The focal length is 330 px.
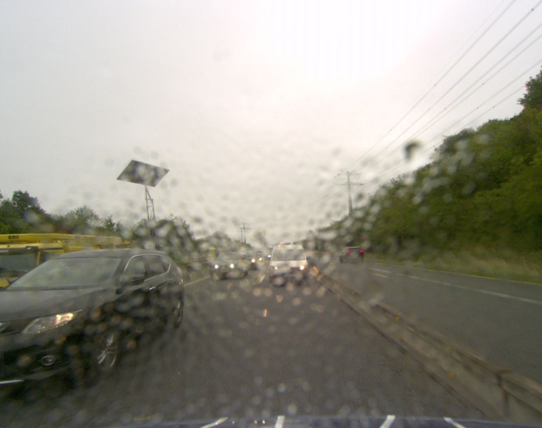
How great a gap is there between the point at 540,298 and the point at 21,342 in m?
11.6

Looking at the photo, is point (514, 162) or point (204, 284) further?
point (514, 162)

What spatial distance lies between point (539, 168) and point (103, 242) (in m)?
23.3

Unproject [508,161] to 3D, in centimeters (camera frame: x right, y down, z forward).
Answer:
(1699, -362, 2327)

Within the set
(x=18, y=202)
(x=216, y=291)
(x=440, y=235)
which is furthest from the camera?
(x=18, y=202)

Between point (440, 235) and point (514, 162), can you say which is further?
point (440, 235)

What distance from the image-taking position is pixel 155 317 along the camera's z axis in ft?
18.0

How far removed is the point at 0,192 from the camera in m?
41.3

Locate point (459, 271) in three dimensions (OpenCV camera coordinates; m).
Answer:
(10.35, 3.19, 17.18)

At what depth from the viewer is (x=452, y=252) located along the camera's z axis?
75.4 feet

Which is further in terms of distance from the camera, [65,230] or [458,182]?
[65,230]

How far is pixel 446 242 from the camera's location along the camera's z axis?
25172mm

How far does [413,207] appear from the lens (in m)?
32.3

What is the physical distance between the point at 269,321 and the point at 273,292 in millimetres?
4888

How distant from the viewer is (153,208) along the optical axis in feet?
62.4

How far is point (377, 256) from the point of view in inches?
1485

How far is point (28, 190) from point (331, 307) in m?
52.6

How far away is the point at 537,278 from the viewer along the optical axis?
39.6 feet

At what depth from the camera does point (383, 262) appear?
29895mm

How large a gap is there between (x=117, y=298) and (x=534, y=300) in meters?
10.1

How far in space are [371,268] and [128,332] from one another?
70.4ft

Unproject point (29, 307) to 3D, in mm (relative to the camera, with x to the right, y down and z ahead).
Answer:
(-2915, 1148, 3935)

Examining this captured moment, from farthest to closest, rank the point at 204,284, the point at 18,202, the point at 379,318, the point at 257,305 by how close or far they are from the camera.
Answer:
the point at 18,202 → the point at 204,284 → the point at 257,305 → the point at 379,318
